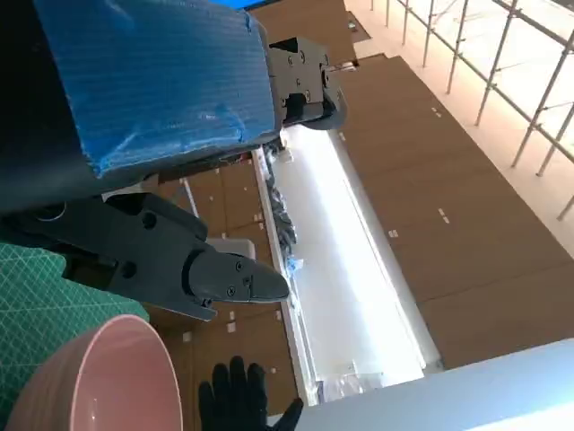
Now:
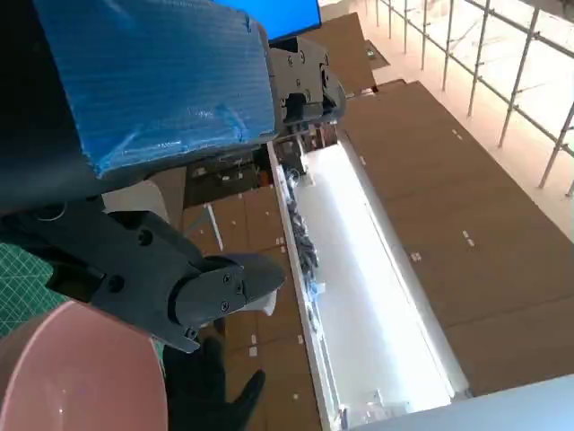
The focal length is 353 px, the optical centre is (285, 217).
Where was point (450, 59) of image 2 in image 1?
[432, 35]
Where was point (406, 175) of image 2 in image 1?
[385, 152]
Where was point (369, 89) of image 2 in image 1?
[349, 63]
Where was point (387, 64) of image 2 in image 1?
[369, 37]
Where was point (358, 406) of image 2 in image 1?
[334, 378]
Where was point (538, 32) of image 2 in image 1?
[519, 10]
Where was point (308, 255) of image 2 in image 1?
[287, 231]
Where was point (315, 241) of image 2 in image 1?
[293, 217]
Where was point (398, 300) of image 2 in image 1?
[375, 276]
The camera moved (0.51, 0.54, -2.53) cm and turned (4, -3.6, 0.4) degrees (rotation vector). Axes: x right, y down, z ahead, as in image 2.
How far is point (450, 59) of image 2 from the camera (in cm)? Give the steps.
In image 1: (432, 35)
Lens distortion: small
Without the rotation = (432, 35) rotated by (-4, 3.6, -0.4) degrees = (452, 60)
Disparity in x = 452 − 450 = 2 px, too small to triangulate
Estimated depth ≈ 395.9 cm
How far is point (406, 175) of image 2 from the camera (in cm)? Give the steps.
In image 1: (385, 152)
Lens distortion: small
Without the rotation = (385, 152) rotated by (-4, 3.6, -0.4) degrees = (408, 175)
Disparity in x = 408 − 406 = 2 px, too small to triangulate
Estimated depth ≈ 274.3 cm
